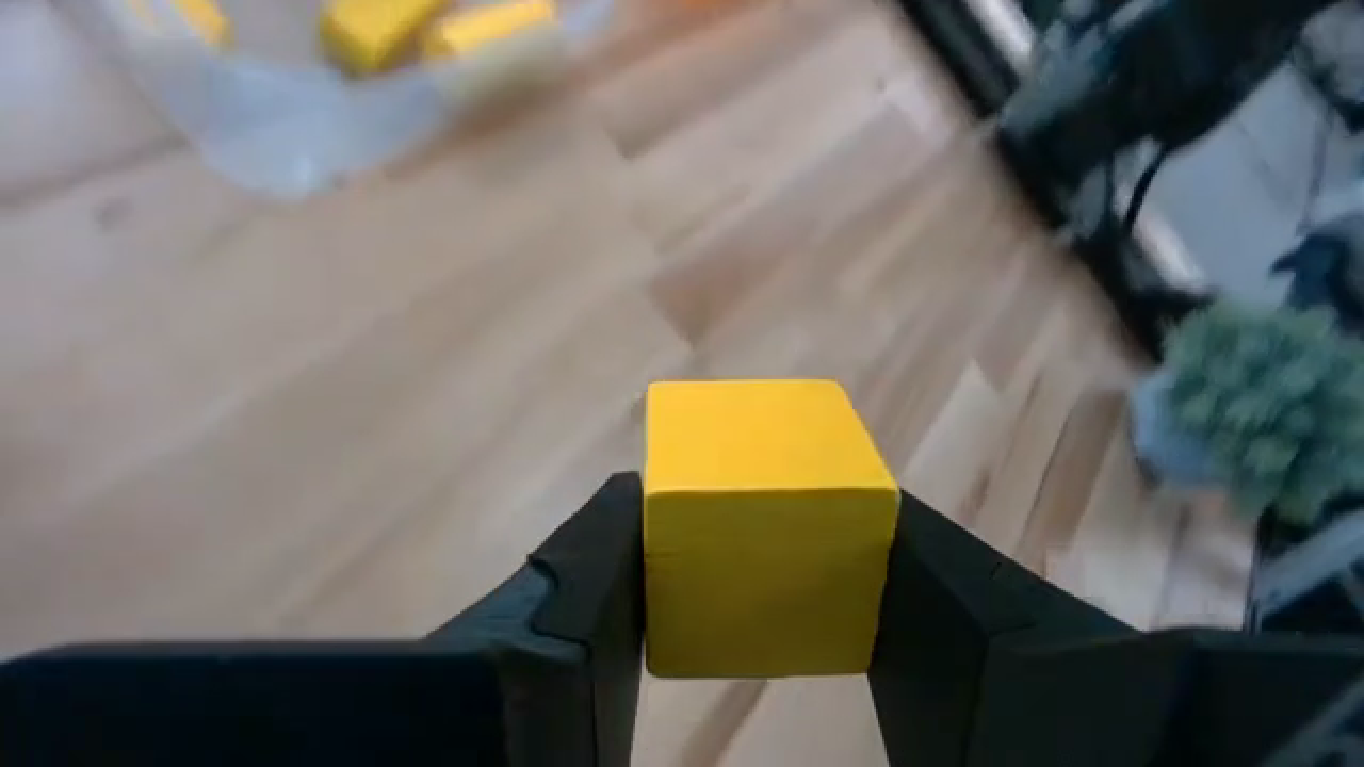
> Actual length of the yellow cube at <770, 461>, please. (Unit: inches)
1.7
> Camera-to-yellow cube at <770, 461> range, in inches?
3.4
> Any idea how wide the yellow cube at <770, 461> is, in inches?
1.2
